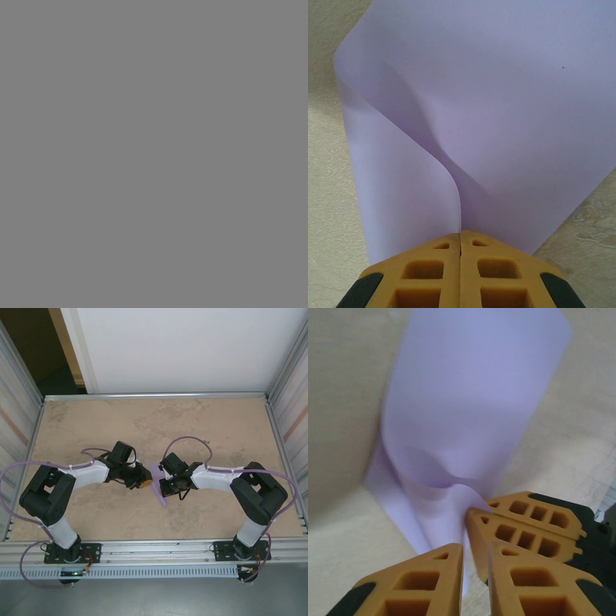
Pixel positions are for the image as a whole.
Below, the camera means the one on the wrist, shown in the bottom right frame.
[request] Move the jaws to point at the paper seen at (467, 404): how far each way? Answer in mm. Reply in plain English.
[reply] 3 mm to the left and 44 mm up.
[request] how far ahead of the gripper tips is the paper seen at (467, 404) along its axis
Answer in mm. Reply in plain English.
[reply] Still 46 mm.
